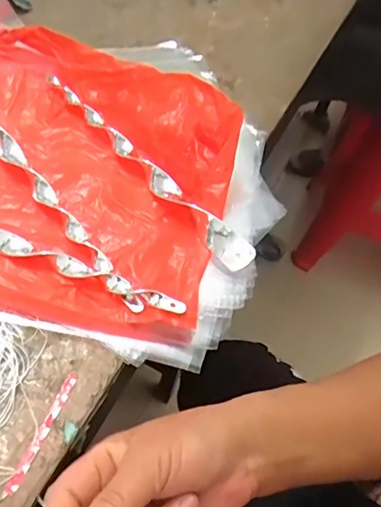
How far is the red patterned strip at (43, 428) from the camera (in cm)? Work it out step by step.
Opposite edges: (74, 374), (7, 496)
Actual size ≈ 8.9 cm
Apparent size = √((74 − 7)² + (496 − 374)²) = 139 px
Focal length ≈ 490 px
Distance from the camera = focal length × actual size ÷ apparent size = 490 × 8.9 ÷ 139 = 31.4 cm
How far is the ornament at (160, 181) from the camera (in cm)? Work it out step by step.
Opposite edges: (55, 76), (246, 267)
Actual size ≈ 23.4 cm
Apparent size = √((246 − 55)² + (267 − 76)²) = 270 px
Distance from the camera = focal length × actual size ÷ apparent size = 490 × 23.4 ÷ 270 = 42.5 cm
